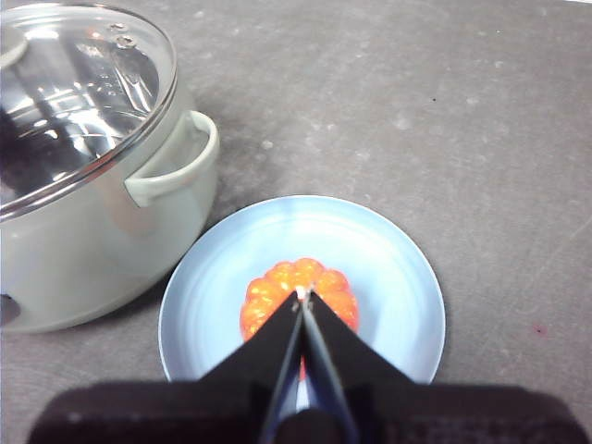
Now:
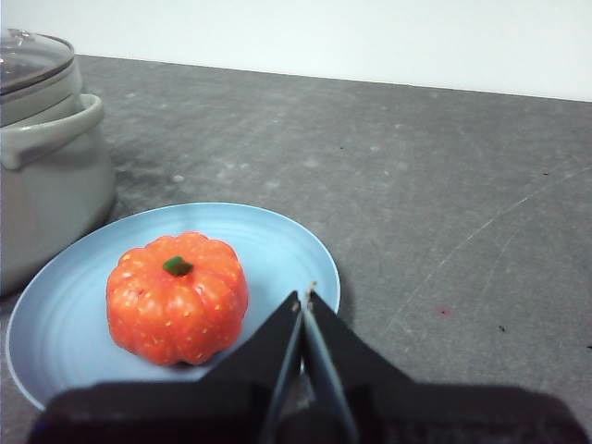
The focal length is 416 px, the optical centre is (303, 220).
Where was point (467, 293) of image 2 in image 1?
[564, 309]
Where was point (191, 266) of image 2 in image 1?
hidden
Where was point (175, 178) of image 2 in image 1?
[264, 144]
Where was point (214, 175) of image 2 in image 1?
[302, 140]
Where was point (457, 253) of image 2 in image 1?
[558, 258]
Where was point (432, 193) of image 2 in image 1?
[535, 173]
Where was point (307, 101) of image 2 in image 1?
[393, 22]
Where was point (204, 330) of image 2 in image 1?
hidden
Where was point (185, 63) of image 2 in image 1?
out of view
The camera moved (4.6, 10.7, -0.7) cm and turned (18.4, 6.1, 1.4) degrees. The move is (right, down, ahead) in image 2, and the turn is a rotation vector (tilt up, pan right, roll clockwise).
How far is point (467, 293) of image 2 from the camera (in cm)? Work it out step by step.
Match in image 1: (564, 309)
Lens distortion: small
Corrected for the turn = (564, 309) rotated by (-18.4, -6.1, -1.4) degrees = (537, 447)
Parallax in y = 447 - 293 = 154 px
Pixels from centre = 447 - 220 = 227 px
Depth = (focal length × move down - pixels from centre × move ahead) / parallax = (416 × 10.7 - 227 × (-0.7)) / 154 = (4451.2 - (-158.9)) / 154 = 4610.1 / 154 = 29.9 cm
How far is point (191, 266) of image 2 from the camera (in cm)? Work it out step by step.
Match in image 1: hidden, so can't triangulate
Estimated depth ≈ 23.4 cm
